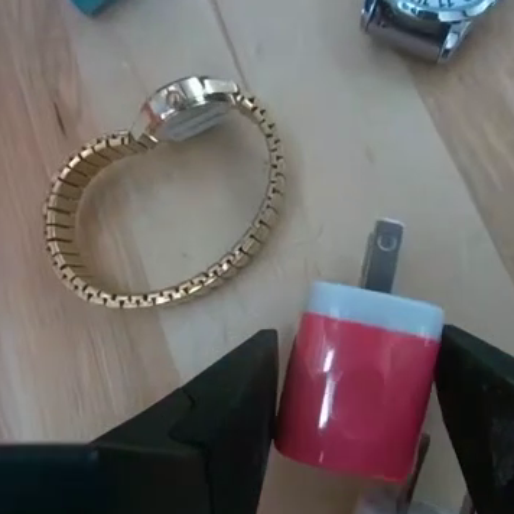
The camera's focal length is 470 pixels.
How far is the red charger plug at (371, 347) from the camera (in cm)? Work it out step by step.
Real size ≈ 2.7 cm
Edge pixels: (299, 331), (434, 362)
Size in pixels = √((434 − 299)² + (362 − 331)²) = 139 px
Distance = focal length × real size / size in pixels = 470 × 2.7 / 139 = 9.1 cm
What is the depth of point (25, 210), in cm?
13.2
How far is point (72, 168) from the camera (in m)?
0.122
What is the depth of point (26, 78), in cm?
14.0
